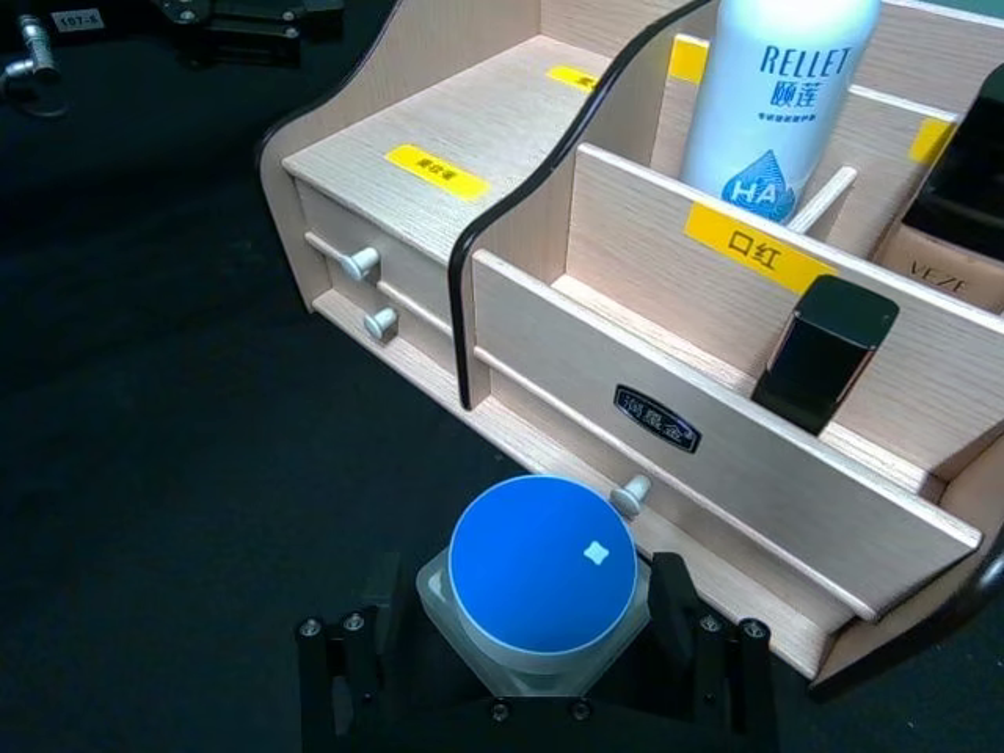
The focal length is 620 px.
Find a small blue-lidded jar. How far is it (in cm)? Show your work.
Position in the image: (545, 565)
Edge pixels: (468, 665), (612, 504)
Apparent size = √((612 − 468)² + (665 − 504)²) = 216 px
Physical size ≈ 6.6 cm
Depth = focal length × physical size / apparent size = 620 × 6.6 / 216 = 18.9 cm
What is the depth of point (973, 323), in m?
0.17
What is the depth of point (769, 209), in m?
0.21
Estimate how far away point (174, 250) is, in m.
0.35
